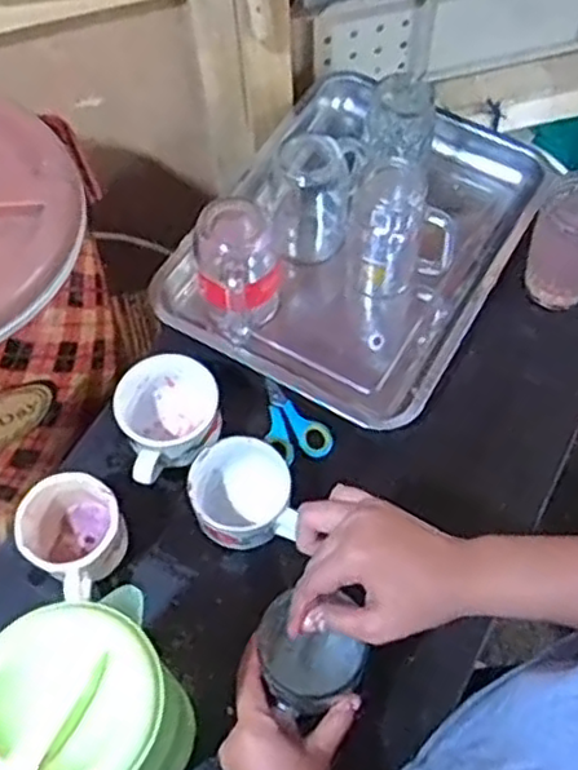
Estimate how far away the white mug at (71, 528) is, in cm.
66.1
